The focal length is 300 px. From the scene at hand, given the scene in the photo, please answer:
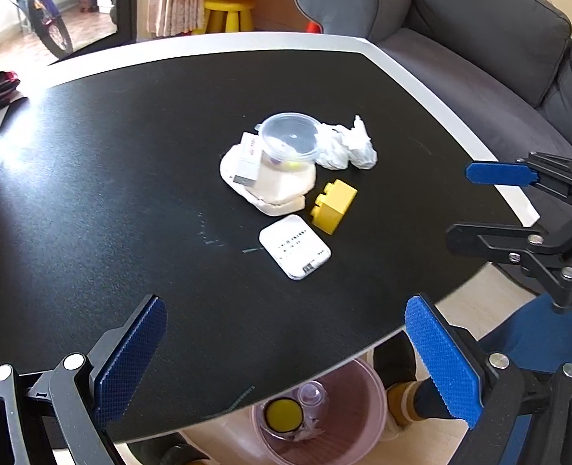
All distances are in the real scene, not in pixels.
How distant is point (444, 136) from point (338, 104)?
0.175m

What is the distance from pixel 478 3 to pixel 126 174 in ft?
3.911

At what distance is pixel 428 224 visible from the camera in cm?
27.7

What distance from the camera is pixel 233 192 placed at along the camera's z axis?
25.1 centimetres

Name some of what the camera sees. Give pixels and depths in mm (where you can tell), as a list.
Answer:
- pink bin (322,416): 535 mm
- small white box (248,161): 238 mm
- clear plastic tub (288,137)
- black table (115,204): 221 mm
- grey sofa (476,26): 707 mm
- crumpled white tissue (348,144): 258 mm

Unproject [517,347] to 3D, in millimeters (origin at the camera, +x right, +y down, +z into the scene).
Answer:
(267, 138, 246)

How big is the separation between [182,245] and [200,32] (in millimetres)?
1404

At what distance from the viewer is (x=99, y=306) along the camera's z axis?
0.175 meters

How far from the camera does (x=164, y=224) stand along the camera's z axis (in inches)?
8.71

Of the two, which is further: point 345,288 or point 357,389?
point 357,389

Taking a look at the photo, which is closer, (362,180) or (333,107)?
(362,180)

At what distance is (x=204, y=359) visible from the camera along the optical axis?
175 mm

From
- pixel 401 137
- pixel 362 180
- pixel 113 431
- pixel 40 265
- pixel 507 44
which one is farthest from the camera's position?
pixel 507 44

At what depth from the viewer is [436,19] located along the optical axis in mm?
777

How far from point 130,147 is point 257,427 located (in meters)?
0.380

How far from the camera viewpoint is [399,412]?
470 millimetres

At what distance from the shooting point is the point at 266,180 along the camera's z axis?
24.2 centimetres

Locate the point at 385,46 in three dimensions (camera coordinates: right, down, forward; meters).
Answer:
(0.251, -0.461, 0.604)
